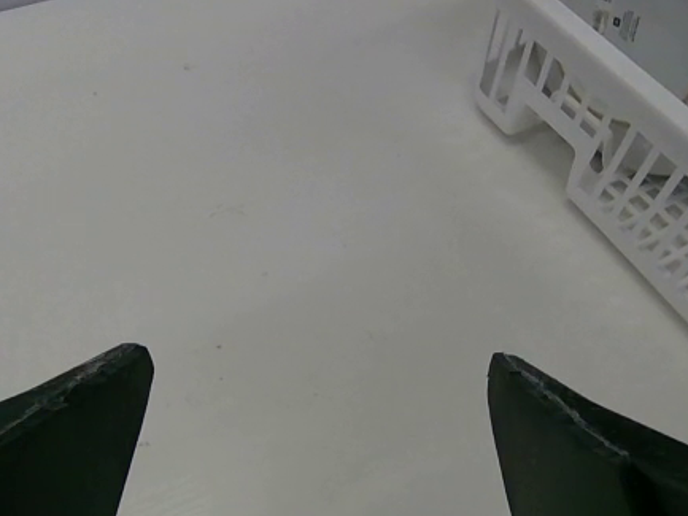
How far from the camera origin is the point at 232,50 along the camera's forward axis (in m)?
0.576

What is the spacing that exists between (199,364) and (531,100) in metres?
0.308

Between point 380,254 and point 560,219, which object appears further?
point 560,219

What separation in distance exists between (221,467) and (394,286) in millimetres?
169

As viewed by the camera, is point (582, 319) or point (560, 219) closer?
point (582, 319)

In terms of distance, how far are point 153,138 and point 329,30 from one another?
0.205 metres

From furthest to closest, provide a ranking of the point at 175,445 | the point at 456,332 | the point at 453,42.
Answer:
the point at 453,42 → the point at 456,332 → the point at 175,445

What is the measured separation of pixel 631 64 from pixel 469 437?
0.241 metres

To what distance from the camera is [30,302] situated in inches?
16.31

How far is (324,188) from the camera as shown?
489 mm

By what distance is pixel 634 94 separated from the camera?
362mm

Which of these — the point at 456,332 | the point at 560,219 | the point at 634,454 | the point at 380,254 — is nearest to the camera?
the point at 634,454

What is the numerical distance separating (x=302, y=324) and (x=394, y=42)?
12.36 inches

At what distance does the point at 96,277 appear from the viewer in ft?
1.407

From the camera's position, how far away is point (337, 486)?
358mm

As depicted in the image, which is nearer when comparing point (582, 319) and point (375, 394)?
point (375, 394)

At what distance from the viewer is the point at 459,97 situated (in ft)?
1.830

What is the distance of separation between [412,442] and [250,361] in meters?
0.115

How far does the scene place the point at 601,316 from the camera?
438 mm

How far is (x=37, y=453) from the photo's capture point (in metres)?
0.095

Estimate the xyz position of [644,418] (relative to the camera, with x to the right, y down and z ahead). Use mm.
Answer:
(194, 103, 395)

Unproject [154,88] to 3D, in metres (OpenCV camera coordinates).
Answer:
(-0.162, -0.145, 0.540)

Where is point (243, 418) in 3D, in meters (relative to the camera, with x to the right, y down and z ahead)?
(-0.062, 0.099, 0.378)
